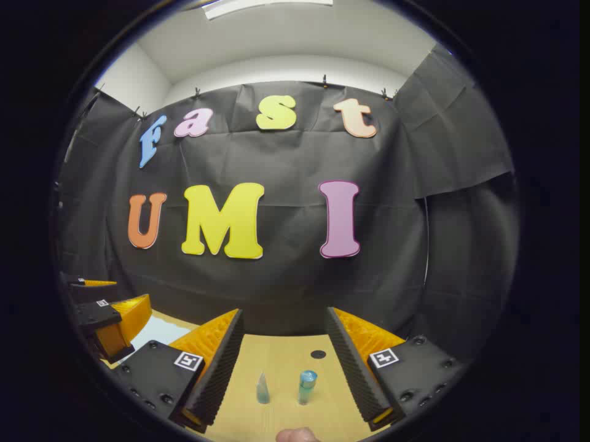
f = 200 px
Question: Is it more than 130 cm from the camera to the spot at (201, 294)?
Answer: nope

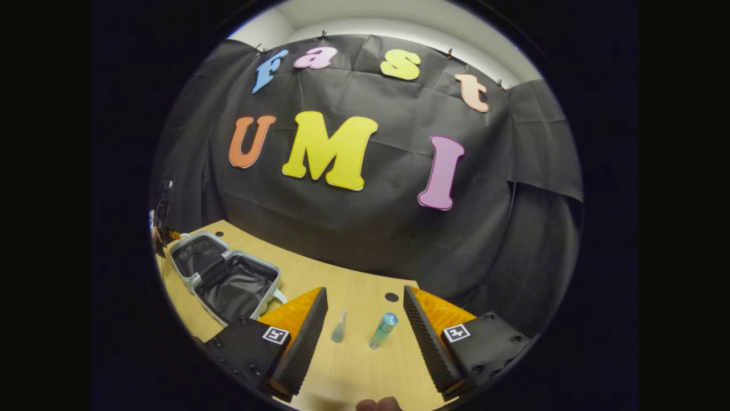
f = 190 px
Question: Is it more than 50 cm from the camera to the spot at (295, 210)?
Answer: yep

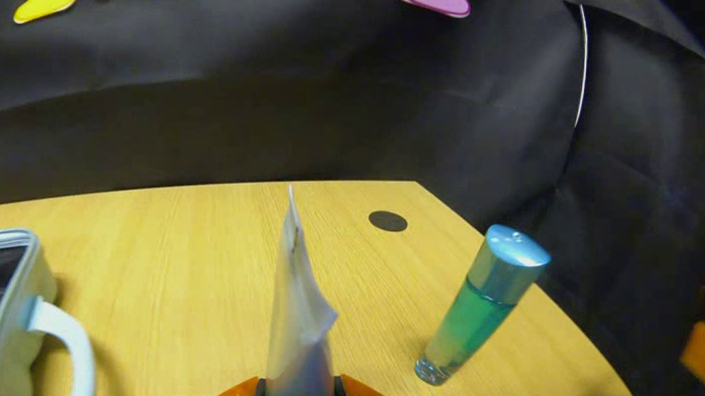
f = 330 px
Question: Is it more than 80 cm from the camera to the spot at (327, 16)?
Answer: nope

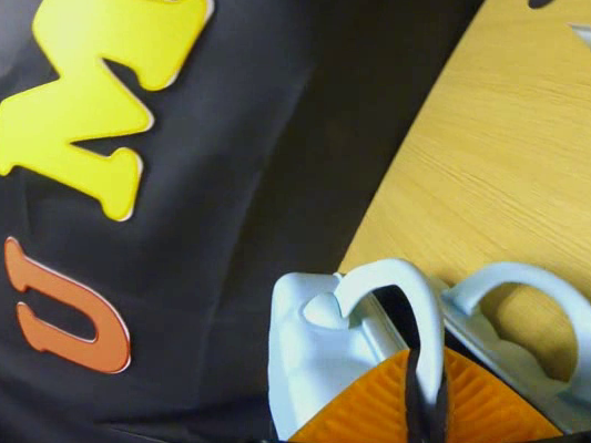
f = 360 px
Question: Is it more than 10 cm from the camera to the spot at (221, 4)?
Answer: yep

